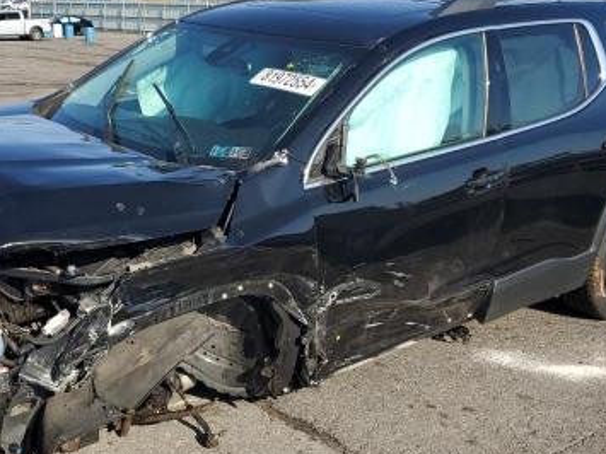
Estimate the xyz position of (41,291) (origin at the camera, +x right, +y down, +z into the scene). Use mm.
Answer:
(-895, 219, 2940)

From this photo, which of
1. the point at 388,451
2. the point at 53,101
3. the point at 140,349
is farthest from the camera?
the point at 53,101

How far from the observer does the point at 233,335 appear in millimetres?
3537

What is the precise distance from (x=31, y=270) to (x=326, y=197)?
1.26 m

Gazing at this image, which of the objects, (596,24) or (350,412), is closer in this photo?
(350,412)

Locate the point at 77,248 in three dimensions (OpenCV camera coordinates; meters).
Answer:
(-0.73, 0.07, 2.80)

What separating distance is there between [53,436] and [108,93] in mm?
2105

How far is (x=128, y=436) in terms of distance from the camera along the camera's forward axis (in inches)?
151

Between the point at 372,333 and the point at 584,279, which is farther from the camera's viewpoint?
the point at 584,279

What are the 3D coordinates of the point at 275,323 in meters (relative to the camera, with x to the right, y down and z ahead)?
(-0.11, 0.39, 3.49)

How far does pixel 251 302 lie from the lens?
3.43 meters

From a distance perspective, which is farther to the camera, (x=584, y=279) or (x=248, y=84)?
(x=584, y=279)

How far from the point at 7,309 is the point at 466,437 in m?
2.14

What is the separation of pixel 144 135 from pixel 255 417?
4.60 ft

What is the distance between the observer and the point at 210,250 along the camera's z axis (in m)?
3.18

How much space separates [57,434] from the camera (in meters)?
2.91

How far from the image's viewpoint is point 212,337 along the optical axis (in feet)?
11.2

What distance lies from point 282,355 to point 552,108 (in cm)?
212

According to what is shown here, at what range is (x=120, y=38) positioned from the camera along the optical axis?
46.5 metres

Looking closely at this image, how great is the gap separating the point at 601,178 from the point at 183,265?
280 cm

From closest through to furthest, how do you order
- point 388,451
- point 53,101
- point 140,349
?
point 140,349, point 388,451, point 53,101

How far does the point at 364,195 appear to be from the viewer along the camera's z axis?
12.1ft

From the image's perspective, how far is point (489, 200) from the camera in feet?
13.9
